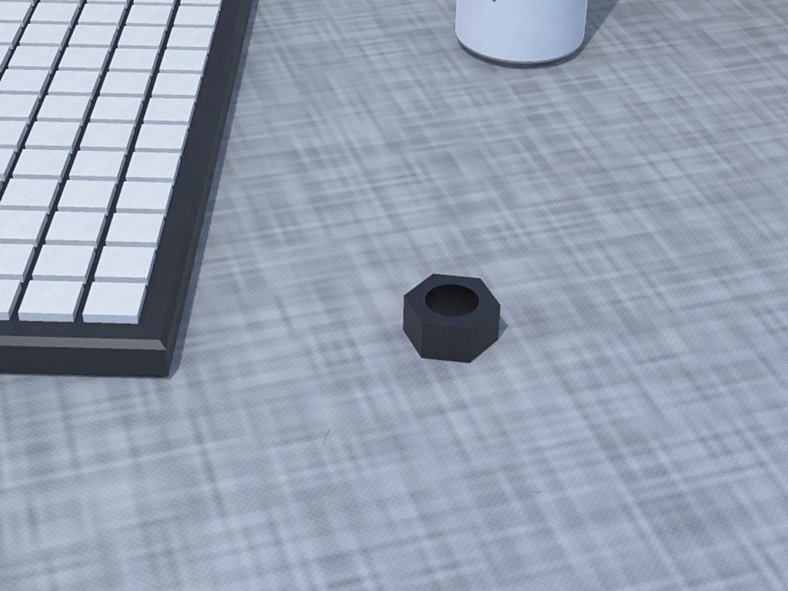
Quick one: depth of the nut @ (451, 318)? Use metres. Leave out the unit.
Answer:
0.45
Work out how far the spot at (461, 404) is from the nut @ (451, 318). Use metres. Leave out the unit.
Answer:
0.03
What's the camera's distance to the spot at (409, 579)? Use metres. Leave out the unit.
Answer:
0.38
Depth to the spot at (228, 7), please. Use metres. Leave out the unit.
Answer:
0.61
Using depth, how far is the spot at (220, 324) from the spot at (609, 222)? Use metres. Leave out the unit.
Answer:
0.14
So how far is the spot at (64, 122) from the spot at (466, 295)? Use metres. Leave out the unit.
Answer:
0.17
Looking at this photo, would you say the spot at (461, 404) is nearer to the camera than the spot at (609, 222)? Return a boolean.
Answer:
True
Looking at this photo, what's the depth of the spot at (466, 295)? Use metres. Leave out the unit.
Answer:
0.46
